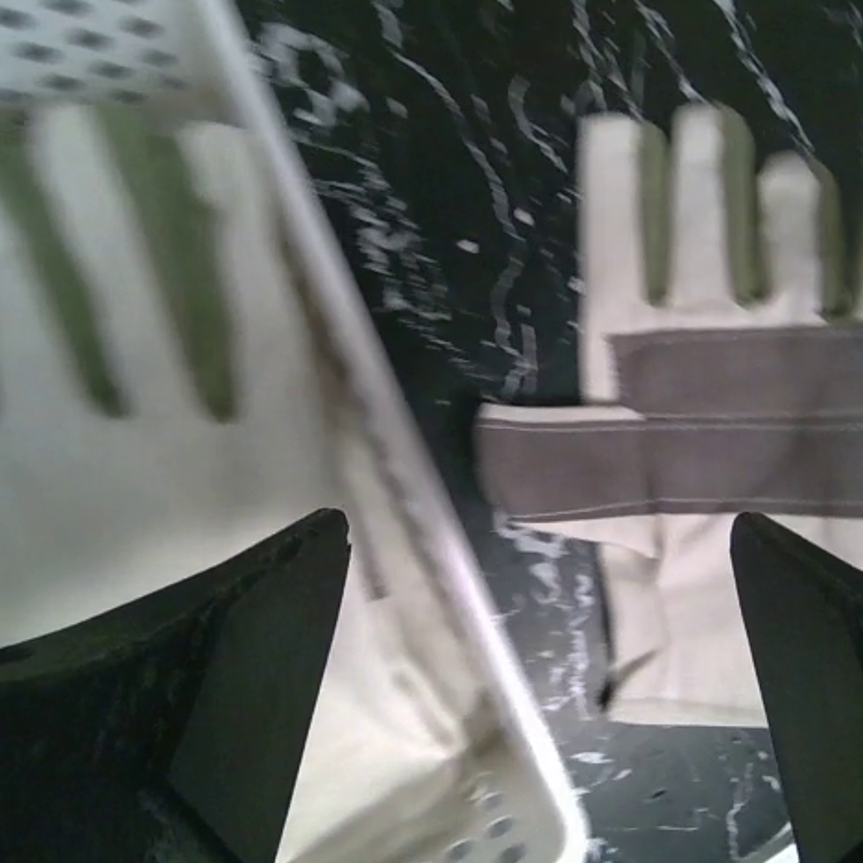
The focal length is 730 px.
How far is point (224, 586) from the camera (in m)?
0.100
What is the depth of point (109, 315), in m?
0.210
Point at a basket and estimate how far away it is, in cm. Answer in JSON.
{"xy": [163, 50], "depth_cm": 22.1}
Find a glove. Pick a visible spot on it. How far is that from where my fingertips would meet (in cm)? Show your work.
Where the fingertips would meet: pixel (538, 528), depth ≈ 14.9 cm
Glove: pixel (730, 394), depth ≈ 29.9 cm
Ahead = object depth − fingertip depth = 29.9 − 14.9 = 15.0 cm
Right of the fingertips ≈ 7.9 cm
Down from the fingertips ≈ -3.6 cm
Distance = √(ahead² + right² + down²) = √(15.0² + 7.9² + (-3.6)²) = 17.3 cm
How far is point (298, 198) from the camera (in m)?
0.196
